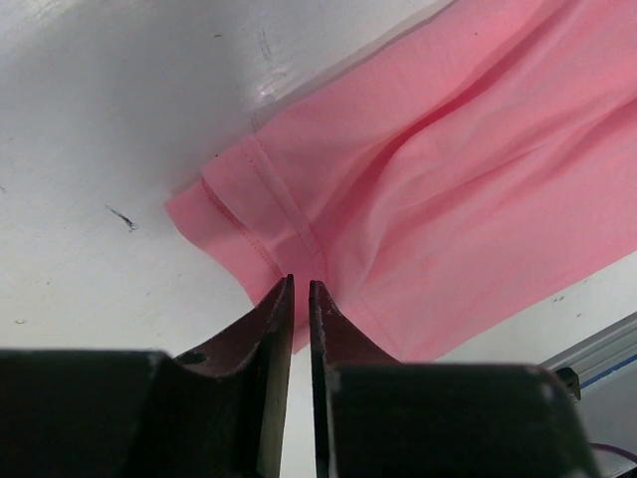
The pink cloth near (452, 183) lies ahead of the gripper tips, along the gripper axis, by 5.6 cm.
With the gripper as reference, the pink cloth near (452, 183) sits to the right.
